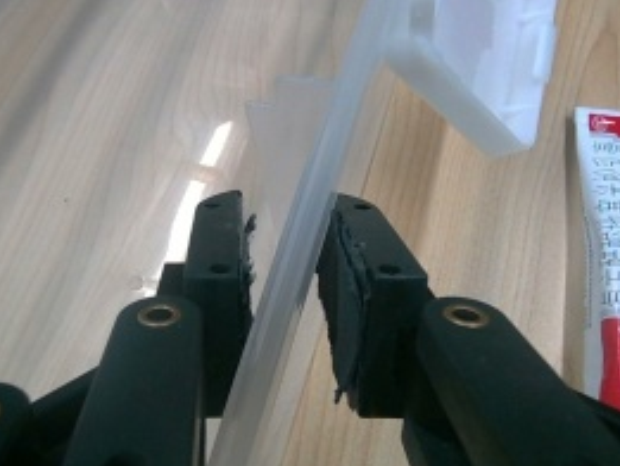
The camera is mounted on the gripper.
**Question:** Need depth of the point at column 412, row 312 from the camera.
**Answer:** Roughly 81mm.

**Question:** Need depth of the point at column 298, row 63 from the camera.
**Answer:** Roughly 230mm.

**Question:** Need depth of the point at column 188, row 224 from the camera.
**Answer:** Roughly 197mm.

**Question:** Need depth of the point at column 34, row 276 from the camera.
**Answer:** Roughly 189mm.

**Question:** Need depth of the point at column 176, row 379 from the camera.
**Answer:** Roughly 61mm.

